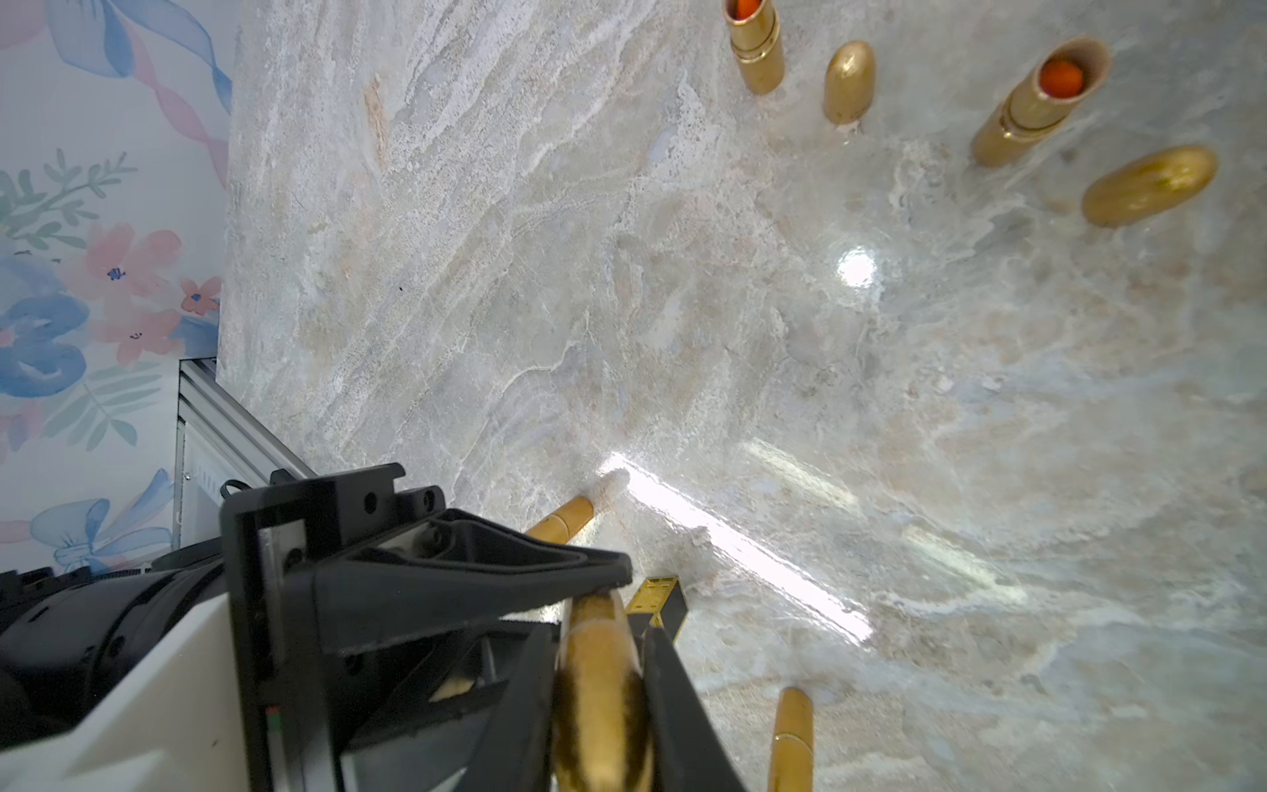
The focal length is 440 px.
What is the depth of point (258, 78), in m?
0.387
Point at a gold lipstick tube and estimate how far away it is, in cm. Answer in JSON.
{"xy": [1031, 113], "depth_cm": 13.9}
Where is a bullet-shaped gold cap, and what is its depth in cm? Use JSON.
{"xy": [851, 70], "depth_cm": 16.8}
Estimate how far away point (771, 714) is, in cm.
25.7
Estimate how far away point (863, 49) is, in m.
0.166
